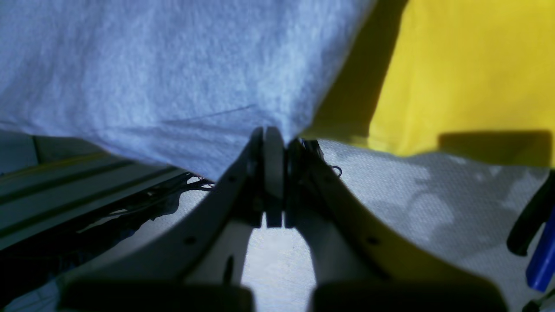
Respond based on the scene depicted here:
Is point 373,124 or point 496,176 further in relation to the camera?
point 496,176

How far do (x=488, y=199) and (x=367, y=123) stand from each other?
2.824ft

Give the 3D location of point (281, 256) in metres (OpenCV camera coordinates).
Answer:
(0.013, 0.475, 1.130)

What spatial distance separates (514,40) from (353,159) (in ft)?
2.511

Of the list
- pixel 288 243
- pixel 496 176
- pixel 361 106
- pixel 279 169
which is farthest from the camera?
pixel 288 243

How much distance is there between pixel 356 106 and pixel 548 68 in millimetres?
84

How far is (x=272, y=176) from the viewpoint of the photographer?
0.093 metres

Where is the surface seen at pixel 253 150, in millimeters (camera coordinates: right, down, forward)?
(-10, -3, 98)

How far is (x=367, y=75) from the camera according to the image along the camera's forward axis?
132 mm

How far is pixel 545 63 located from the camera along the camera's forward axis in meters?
0.103

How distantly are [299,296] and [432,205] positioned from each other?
0.748 meters

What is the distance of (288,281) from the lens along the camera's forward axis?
115.1 cm

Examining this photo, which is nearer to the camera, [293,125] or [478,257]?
[293,125]

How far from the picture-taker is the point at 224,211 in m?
0.070

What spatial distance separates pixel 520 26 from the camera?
10.4 cm

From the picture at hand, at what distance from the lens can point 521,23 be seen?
103mm

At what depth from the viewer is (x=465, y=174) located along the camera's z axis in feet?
2.445

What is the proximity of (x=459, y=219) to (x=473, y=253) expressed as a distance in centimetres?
12.8

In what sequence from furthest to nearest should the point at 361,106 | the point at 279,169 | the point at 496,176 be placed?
1. the point at 496,176
2. the point at 361,106
3. the point at 279,169

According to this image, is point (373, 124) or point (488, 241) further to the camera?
point (488, 241)

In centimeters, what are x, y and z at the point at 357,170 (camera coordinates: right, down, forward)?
(28.4, 4.9, 85.8)

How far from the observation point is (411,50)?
0.405ft

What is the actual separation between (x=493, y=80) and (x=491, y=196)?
33.48 inches
